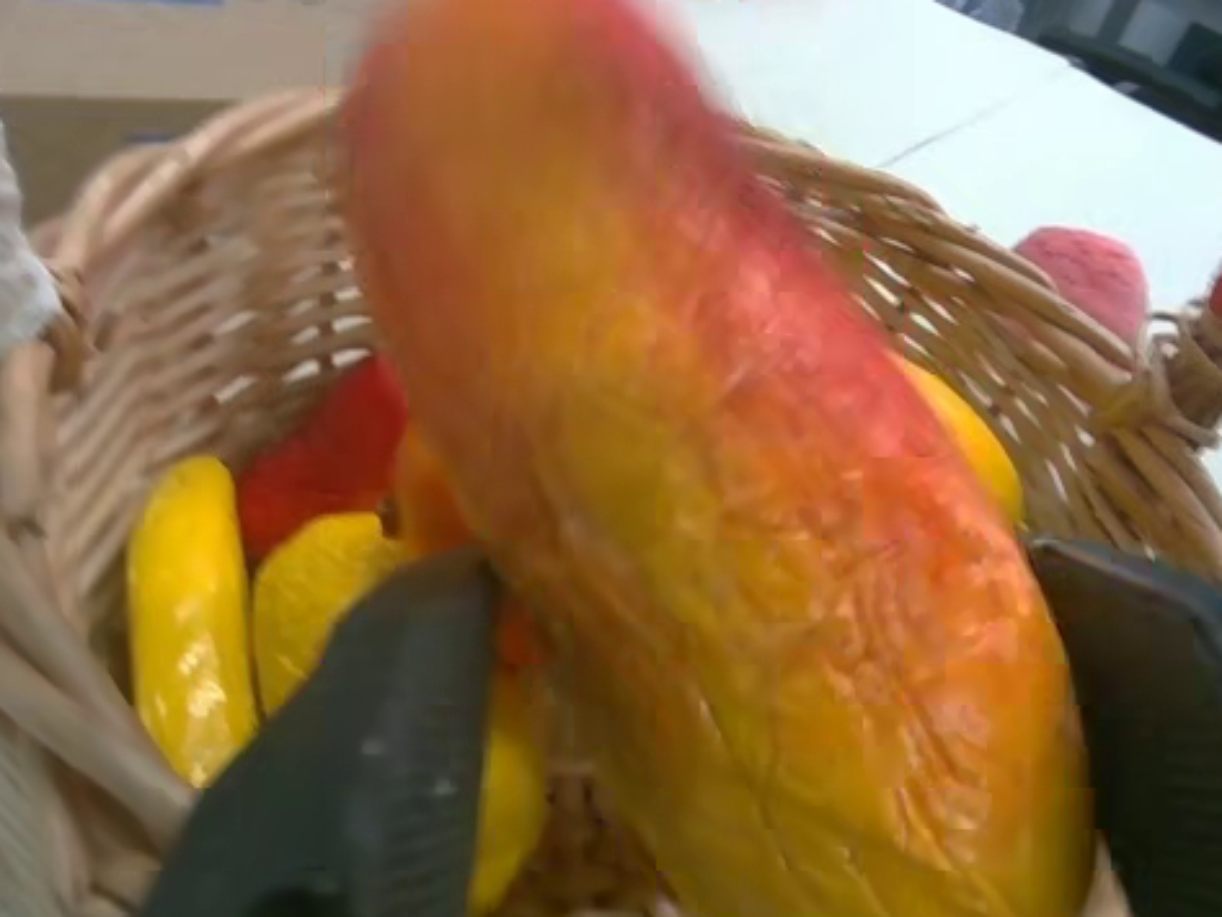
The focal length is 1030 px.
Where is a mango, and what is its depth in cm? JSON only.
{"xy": [735, 579], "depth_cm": 7.8}
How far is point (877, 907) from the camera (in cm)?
7.4
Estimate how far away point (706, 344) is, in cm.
8.4
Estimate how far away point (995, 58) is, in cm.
67.3
